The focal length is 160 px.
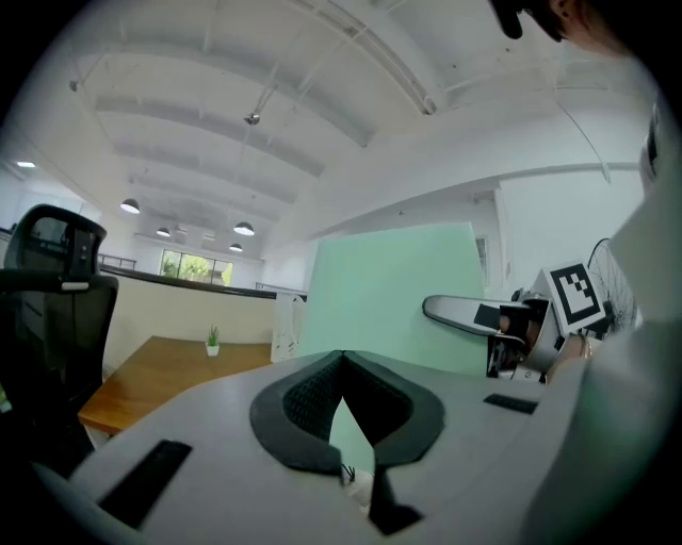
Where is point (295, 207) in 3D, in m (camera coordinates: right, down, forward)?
(-1.198, -1.702, 3.937)

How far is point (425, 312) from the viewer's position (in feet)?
0.537

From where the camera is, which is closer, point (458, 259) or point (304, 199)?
point (458, 259)

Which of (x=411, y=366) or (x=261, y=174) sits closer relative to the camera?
(x=411, y=366)

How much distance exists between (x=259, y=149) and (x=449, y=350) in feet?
12.514

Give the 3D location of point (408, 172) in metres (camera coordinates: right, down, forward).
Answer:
(0.776, -1.154, 1.614)

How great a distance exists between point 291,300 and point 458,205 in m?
3.552

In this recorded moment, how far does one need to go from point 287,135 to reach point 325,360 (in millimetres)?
3468

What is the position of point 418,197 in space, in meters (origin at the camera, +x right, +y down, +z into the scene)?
(0.825, -0.808, 1.548)

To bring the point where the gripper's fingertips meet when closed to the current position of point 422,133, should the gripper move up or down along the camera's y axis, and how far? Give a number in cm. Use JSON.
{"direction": "up", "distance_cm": 176.2}

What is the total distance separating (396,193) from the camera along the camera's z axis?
1.720 m

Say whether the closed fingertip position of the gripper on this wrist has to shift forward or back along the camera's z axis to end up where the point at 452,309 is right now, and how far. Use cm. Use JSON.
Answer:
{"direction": "forward", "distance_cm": 3.5}

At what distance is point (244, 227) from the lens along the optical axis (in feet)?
10.997

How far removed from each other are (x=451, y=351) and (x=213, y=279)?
687.1 centimetres

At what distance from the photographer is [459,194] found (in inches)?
52.43

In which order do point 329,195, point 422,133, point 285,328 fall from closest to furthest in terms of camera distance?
point 285,328
point 422,133
point 329,195

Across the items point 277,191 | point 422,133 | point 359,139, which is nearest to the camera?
point 422,133

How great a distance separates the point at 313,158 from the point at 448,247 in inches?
139.97

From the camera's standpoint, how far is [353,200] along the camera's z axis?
230.5 centimetres

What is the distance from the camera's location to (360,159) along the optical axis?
7.592ft

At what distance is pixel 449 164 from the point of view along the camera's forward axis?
4.122ft

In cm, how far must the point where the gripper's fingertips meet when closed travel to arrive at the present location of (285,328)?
56.9

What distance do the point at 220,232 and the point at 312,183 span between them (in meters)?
4.063

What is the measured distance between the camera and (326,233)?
9.953 feet

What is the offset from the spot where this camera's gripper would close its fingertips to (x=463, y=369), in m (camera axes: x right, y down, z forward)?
(0.121, 0.051, 0.021)

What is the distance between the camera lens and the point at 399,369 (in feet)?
0.258

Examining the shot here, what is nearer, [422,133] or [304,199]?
[422,133]
